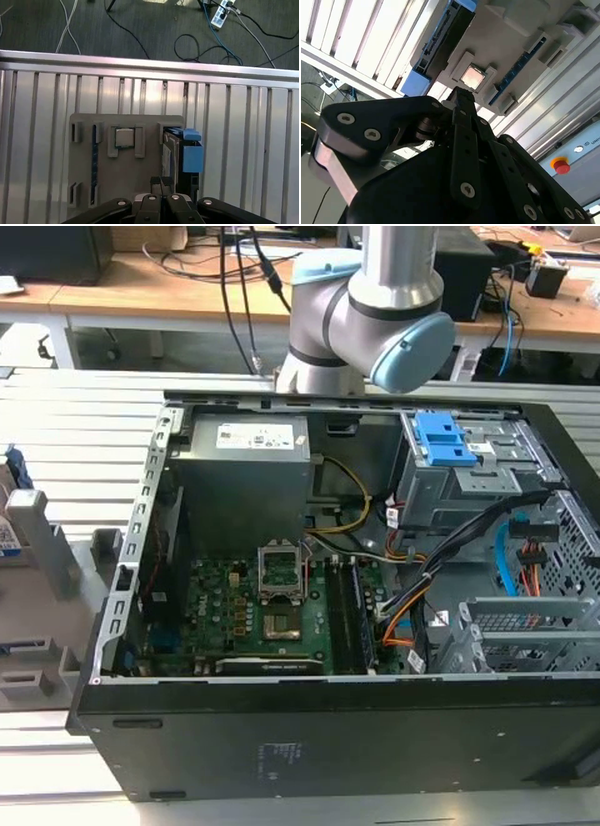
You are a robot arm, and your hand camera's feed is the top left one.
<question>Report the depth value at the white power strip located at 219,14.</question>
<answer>117.6 cm</answer>
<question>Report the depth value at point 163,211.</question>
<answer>11.2 cm</answer>
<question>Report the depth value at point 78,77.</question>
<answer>34.9 cm</answer>
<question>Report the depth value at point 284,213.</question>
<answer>34.7 cm</answer>
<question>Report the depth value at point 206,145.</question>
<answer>34.6 cm</answer>
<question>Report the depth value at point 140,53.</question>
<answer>119.4 cm</answer>
